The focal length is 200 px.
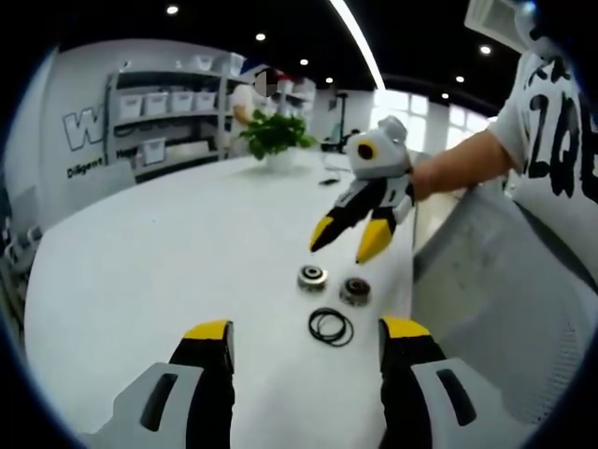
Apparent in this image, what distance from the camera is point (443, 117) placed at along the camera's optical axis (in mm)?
3316

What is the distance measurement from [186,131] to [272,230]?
8.940ft

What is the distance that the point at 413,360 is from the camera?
6.2 cm

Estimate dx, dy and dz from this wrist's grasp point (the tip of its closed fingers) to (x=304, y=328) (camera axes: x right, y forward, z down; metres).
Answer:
(-0.003, 0.095, 0.055)

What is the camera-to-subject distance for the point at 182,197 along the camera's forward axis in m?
0.580

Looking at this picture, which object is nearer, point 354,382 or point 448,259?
point 354,382

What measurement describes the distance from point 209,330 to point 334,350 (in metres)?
0.150

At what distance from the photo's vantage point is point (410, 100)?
11.535 feet

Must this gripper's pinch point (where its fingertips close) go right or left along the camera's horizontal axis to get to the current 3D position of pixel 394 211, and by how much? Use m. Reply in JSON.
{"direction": "right", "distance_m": 0.096}

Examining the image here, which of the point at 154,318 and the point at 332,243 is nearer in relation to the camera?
the point at 154,318

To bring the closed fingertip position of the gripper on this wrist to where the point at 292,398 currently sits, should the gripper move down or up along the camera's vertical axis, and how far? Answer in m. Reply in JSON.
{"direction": "down", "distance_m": 0.095}

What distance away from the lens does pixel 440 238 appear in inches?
12.26

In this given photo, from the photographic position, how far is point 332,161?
4.432 feet

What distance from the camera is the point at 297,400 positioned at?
0.132 m

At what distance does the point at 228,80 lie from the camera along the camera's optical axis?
2.027 meters

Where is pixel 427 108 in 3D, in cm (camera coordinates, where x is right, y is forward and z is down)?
(298.6, 342.2, -293.7)

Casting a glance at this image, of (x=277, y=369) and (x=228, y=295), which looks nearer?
(x=277, y=369)

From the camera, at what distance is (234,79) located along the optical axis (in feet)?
6.711

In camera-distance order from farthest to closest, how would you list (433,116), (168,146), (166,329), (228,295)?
(433,116) → (168,146) → (228,295) → (166,329)

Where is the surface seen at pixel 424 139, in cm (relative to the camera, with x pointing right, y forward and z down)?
(287.2, 371.3, -215.9)

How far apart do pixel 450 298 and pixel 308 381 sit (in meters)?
0.227

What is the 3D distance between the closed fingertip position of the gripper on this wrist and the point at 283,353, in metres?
0.097

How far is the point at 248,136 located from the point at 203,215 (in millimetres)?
505

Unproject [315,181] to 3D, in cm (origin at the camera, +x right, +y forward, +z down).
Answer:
(5.0, 81.8, -21.1)

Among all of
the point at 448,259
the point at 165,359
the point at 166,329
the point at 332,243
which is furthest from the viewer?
the point at 332,243

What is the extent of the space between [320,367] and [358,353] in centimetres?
4.5

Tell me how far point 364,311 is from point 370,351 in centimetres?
6.2
